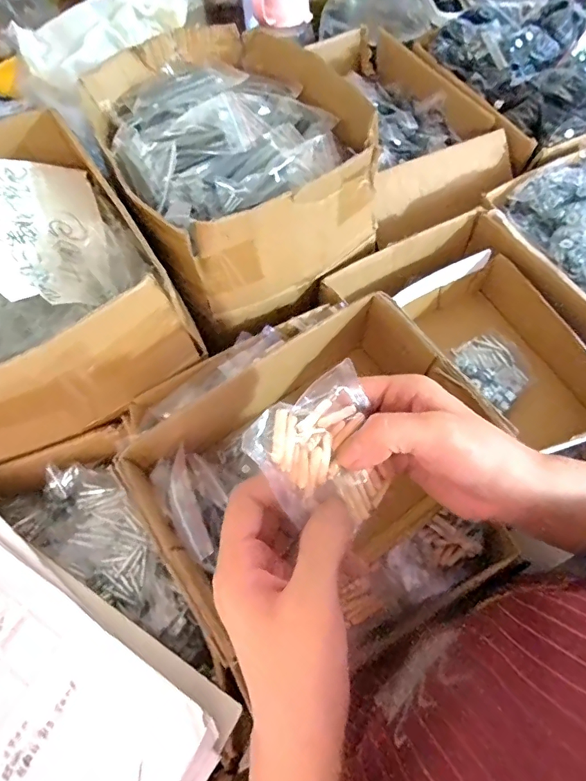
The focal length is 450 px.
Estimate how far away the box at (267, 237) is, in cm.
55.8
